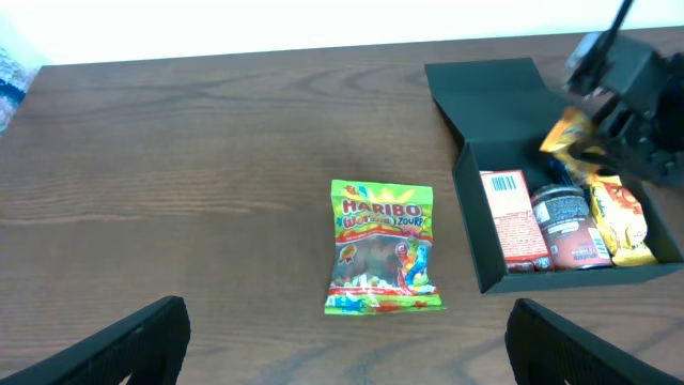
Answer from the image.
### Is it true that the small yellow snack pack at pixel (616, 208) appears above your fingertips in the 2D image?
yes

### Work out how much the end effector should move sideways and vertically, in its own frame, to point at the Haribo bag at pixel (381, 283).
4.3 cm to the right, 20.6 cm down

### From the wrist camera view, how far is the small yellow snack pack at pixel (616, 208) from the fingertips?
44.0 cm

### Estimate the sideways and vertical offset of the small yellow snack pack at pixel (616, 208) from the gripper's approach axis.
31.6 cm to the right, 11.9 cm down

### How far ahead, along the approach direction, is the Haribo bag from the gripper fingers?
25.3 cm

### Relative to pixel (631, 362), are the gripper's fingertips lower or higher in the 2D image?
higher

